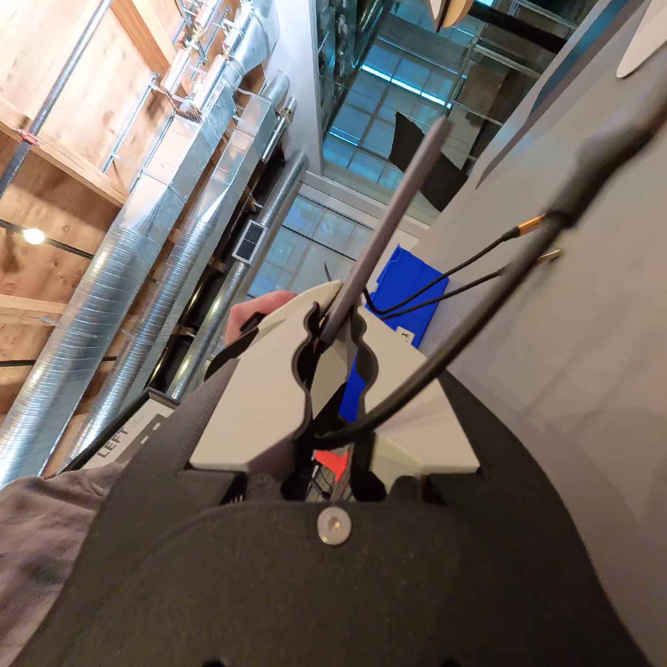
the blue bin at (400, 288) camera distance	45 centimeters
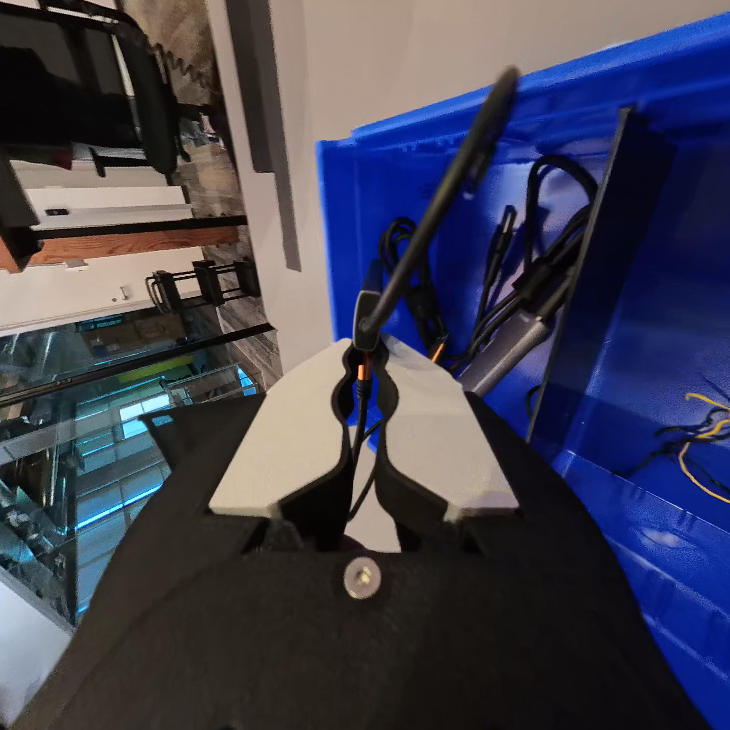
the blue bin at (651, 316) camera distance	16 centimeters
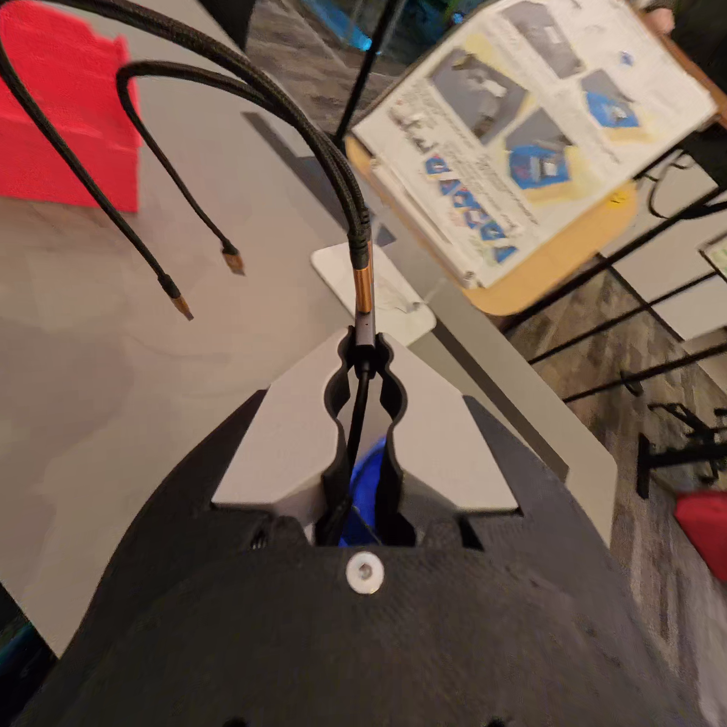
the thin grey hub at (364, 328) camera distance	12 centimeters
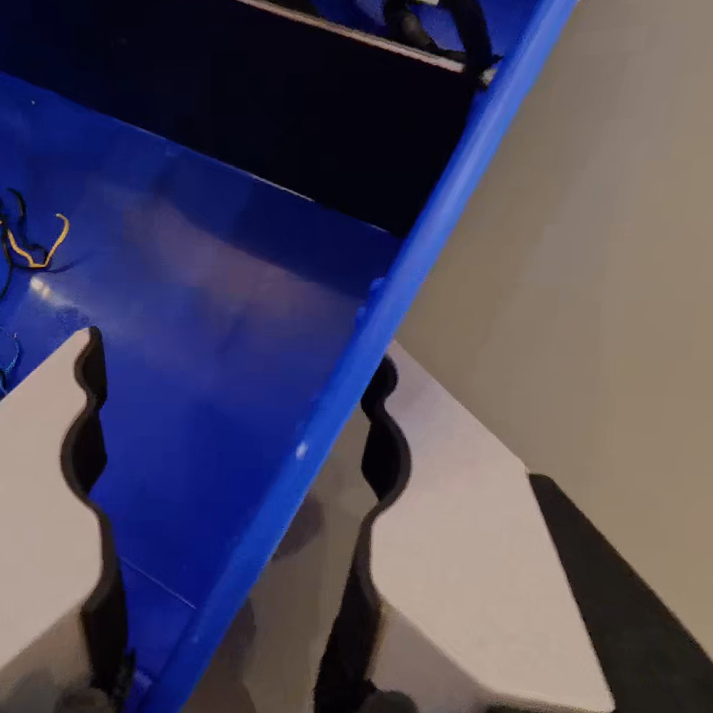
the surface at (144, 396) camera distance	18 centimeters
